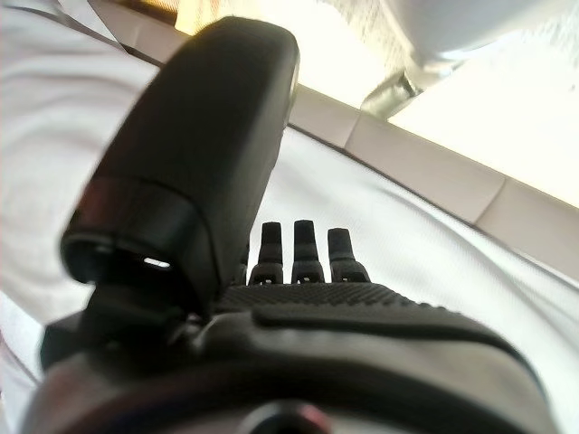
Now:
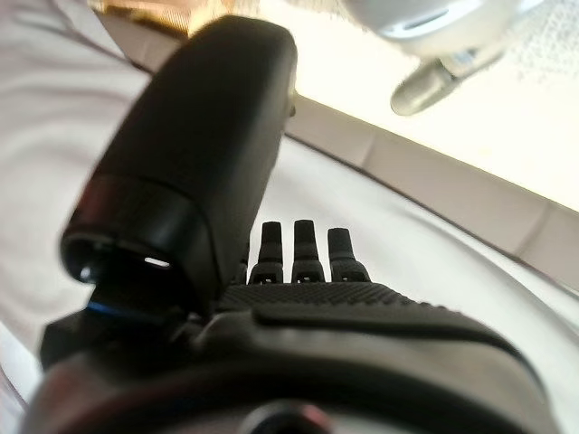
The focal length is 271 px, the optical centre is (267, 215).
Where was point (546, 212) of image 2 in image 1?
[503, 185]
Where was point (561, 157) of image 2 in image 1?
[527, 137]
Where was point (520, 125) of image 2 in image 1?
[490, 107]
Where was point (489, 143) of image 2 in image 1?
[463, 124]
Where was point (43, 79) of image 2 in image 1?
[40, 65]
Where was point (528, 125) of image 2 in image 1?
[498, 107]
